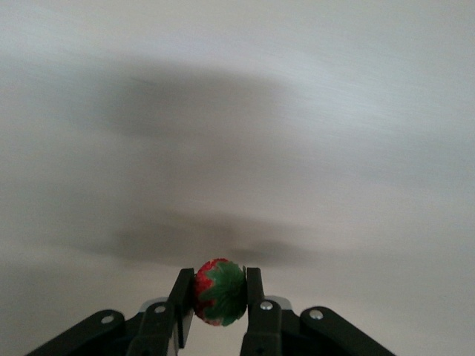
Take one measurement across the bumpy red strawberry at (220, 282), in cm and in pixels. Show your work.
Real span ≈ 3.1 cm
Edge pixels: (220, 258), (220, 325)
Span in pixels = 325 - 258 = 67 px
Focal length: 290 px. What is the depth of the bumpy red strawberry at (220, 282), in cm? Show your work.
Depth = focal length * real span / span in pixels = 290 * 3.1 / 67 = 13.4 cm
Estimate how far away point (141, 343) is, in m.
0.089
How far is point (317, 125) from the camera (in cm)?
16.4
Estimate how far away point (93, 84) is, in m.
0.161
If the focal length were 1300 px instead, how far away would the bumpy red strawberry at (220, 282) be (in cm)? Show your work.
Depth = focal length * real span / span in pixels = 1300 * 3.1 / 67 = 60.1 cm
